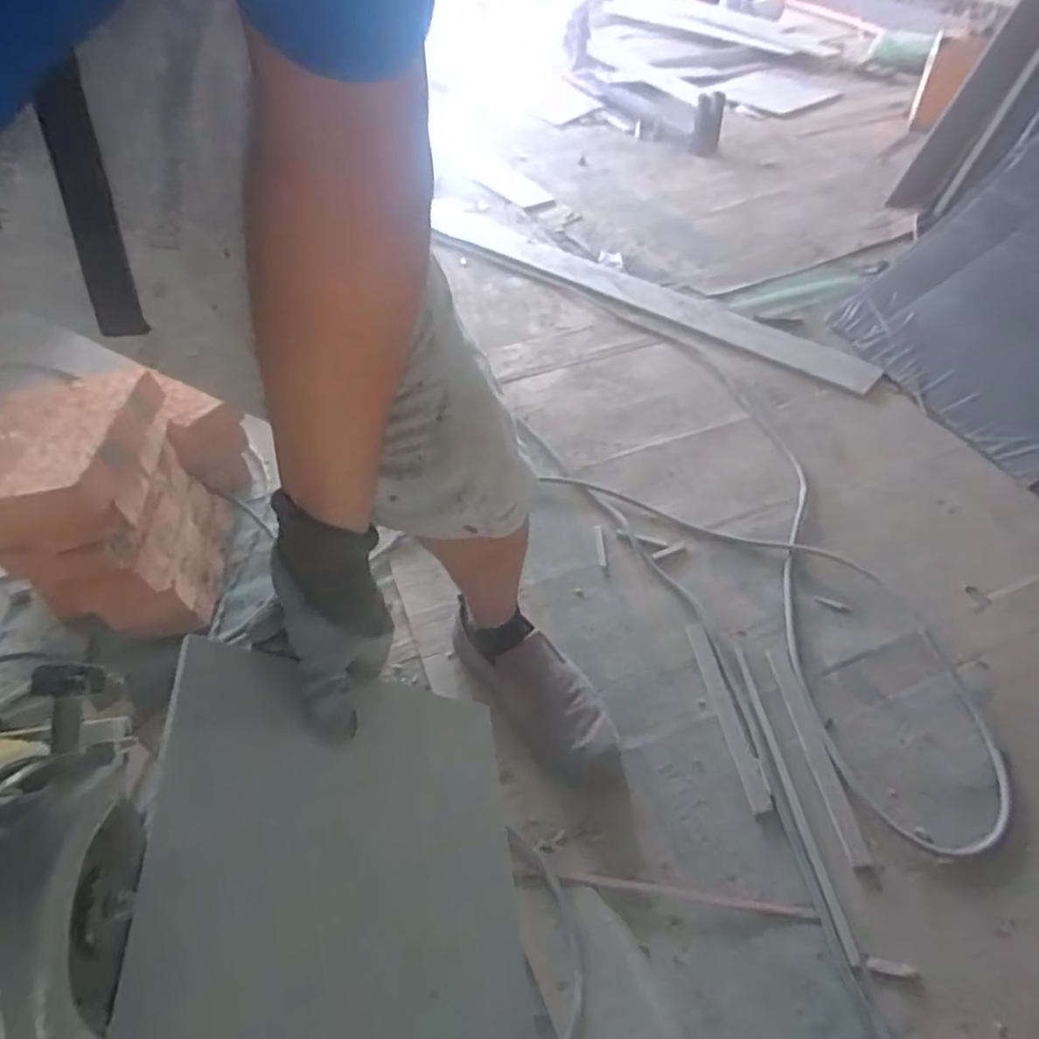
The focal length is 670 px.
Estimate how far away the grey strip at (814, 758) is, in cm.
77.4
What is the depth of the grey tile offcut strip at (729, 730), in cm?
81.1
